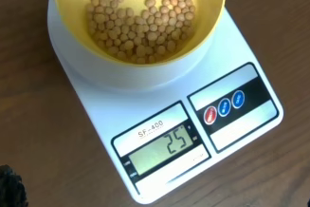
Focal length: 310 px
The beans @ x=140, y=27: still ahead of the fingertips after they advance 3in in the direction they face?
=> Yep
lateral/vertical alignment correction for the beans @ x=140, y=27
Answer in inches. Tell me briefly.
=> Approximately 0.9in to the left and 0.1in up.
